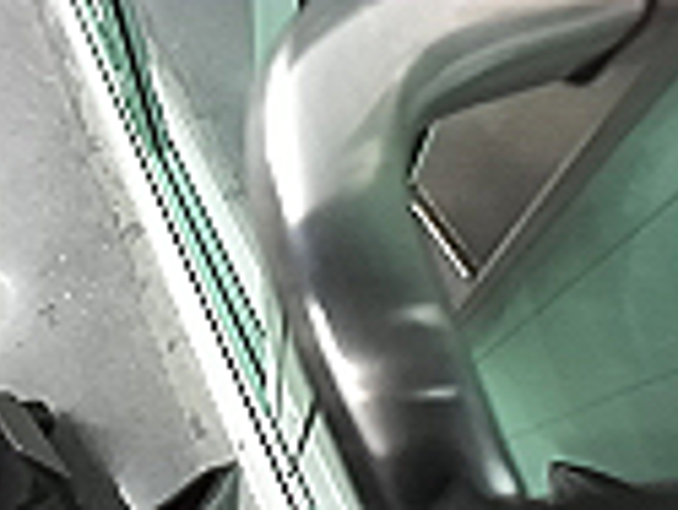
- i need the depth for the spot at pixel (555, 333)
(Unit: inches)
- It's 6.0 in away.
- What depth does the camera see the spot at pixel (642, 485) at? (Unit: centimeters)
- Roughly 14.7 cm.
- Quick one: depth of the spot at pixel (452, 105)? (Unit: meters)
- Maybe 0.078 m.
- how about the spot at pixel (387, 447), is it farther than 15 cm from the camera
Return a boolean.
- False
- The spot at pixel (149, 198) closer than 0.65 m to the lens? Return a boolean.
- False
